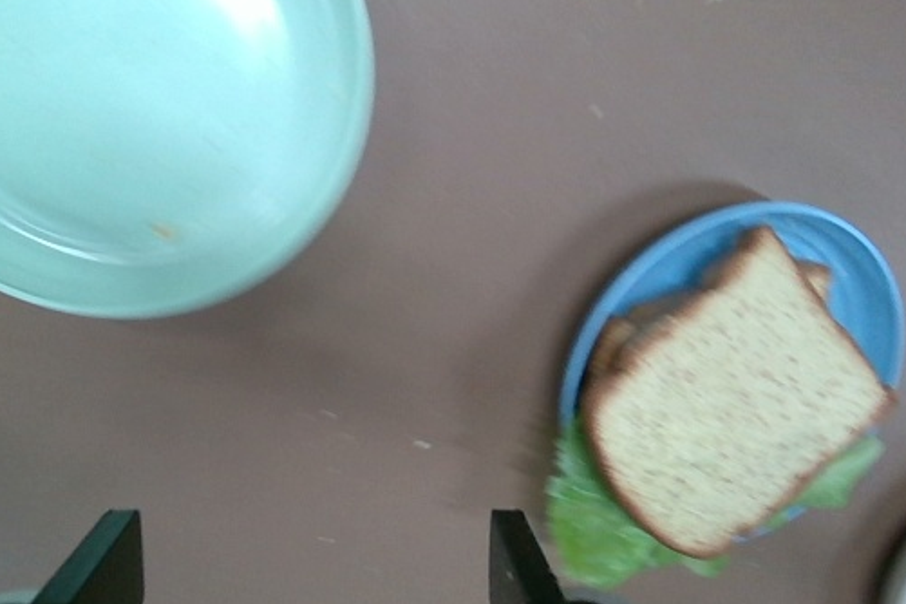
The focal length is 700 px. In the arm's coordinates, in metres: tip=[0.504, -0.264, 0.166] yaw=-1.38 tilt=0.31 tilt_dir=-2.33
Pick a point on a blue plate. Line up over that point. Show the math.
Blue plate: pixel (84, 42)
Where the gripper would land: (268, 282)
Error right in the image ~ -0.067 m
Error up in the image ~ 0.108 m
Image right, in the arm's axes = (cos(yaw), sin(yaw)) = (cos(-1.38), sin(-1.38)) = (0.190, -0.982)
Image up, in the arm's axes = (-sin(yaw), cos(yaw)) = (0.982, 0.190)
Move = error right * image right + error up * image up = -0.067 * (0.190, -0.982) + 0.108 * (0.982, 0.190) = (0.093, 0.086) m
Target = tip + move = (0.504, -0.264) + (0.093, 0.086) = (0.597, -0.178) m
Length of the move = sqrt(0.093**2 + 0.086**2) = 0.127 m
Lined up to begin with (within 0.02 m)? 0.127 >= 0.02, so no
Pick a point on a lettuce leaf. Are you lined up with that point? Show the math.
Lettuce leaf: pixel (601, 541)
Where the gripper would land: (268, 282)
Error right in the image ~ 0.154 m
Error up in the image ~ -0.135 m
Image right, in the arm's axes = (cos(yaw), sin(yaw)) = (cos(-1.38), sin(-1.38)) = (0.190, -0.982)
Image up, in the arm's axes = (-sin(yaw), cos(yaw)) = (0.982, 0.190)
Move = error right * image right + error up * image up = 0.154 * (0.190, -0.982) + (-0.135) * (0.982, 0.190) = (-0.103, -0.177) m
Target = tip + move = (0.504, -0.264) + (-0.103, -0.177) = (0.401, -0.441) m
Length of the move = sqrt((-0.103)**2 + (-0.177)**2) = 0.205 m
Lined up (within 0.02 m)? 0.205 >= 0.02, so no
